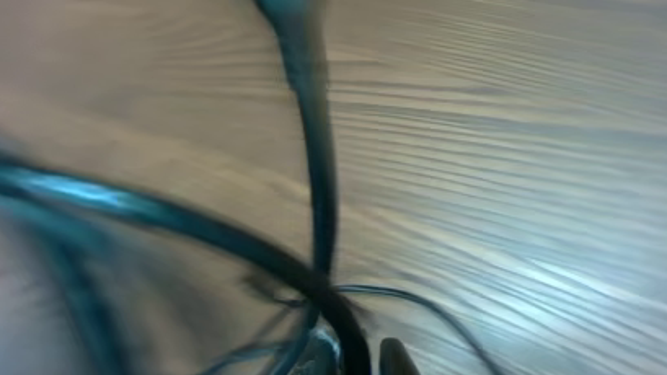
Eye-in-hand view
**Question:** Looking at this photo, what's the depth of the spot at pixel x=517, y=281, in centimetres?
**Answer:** It's 36.2 cm away.

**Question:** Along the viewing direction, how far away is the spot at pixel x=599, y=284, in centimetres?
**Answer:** About 34.4 cm from the camera.

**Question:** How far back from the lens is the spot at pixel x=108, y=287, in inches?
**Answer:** Looks like 18.8 in.

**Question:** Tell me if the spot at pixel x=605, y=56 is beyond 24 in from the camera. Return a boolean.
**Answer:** false

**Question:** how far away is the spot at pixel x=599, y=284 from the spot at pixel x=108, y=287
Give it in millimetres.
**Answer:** It's about 397 mm.

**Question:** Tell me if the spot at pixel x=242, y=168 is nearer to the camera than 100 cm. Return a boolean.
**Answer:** true

